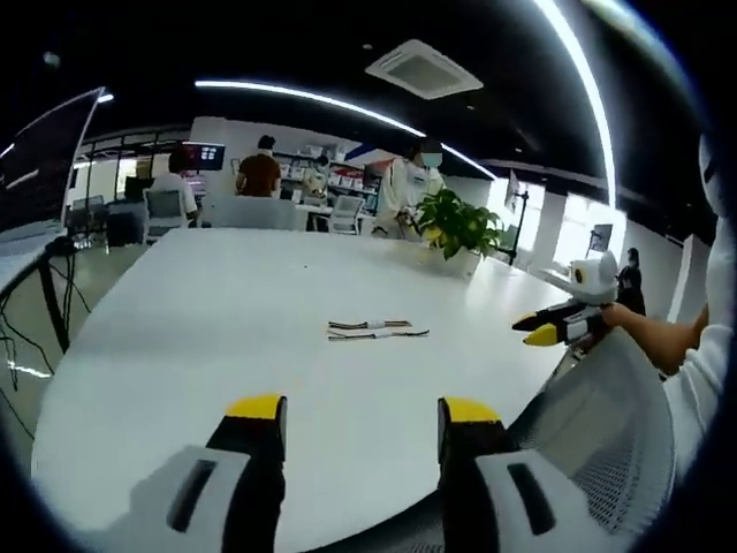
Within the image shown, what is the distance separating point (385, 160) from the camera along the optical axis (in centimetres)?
594.5

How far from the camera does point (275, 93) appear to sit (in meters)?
3.395

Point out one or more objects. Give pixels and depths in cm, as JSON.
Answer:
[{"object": "white table", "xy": [230, 311], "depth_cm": 36.8}, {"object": "potted plant", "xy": [455, 225], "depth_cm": 83.6}]

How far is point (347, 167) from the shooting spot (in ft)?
19.178

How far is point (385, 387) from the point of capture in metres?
0.283

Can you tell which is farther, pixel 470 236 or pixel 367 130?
pixel 367 130

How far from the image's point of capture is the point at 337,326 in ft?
1.320

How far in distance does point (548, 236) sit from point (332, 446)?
5806mm

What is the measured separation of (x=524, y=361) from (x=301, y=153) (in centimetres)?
625.7

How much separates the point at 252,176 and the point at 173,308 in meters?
2.418

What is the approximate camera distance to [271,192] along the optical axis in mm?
2382

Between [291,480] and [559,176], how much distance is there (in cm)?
627.6

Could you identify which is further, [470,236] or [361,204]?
[361,204]

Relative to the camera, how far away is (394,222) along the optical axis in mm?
1700

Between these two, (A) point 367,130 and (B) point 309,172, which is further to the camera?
(A) point 367,130

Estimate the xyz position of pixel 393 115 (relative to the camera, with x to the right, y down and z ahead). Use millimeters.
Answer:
(515, -3298, 3859)

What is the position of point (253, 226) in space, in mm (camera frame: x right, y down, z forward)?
(-590, -312, 1150)

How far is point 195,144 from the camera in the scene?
2181 mm
